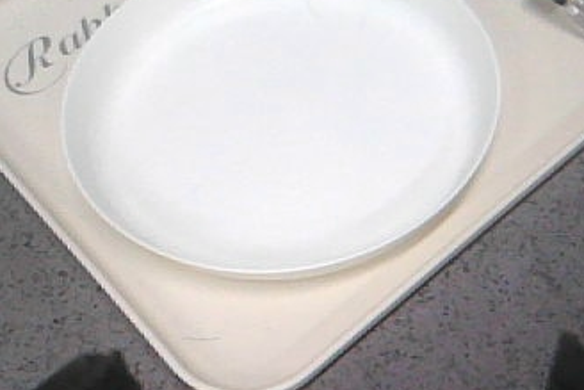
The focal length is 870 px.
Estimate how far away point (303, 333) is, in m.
0.321
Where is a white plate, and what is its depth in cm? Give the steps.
Position in the image: (280, 107)
Edge pixels: (63, 110), (497, 110)
Apparent span = 497 - 63 = 434 px
Physical span ≈ 18.1 cm
Depth = focal length * physical span / apparent span = 870 * 18.1 / 434 = 36.3 cm
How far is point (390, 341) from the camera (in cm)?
31.9
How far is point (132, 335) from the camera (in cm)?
32.8
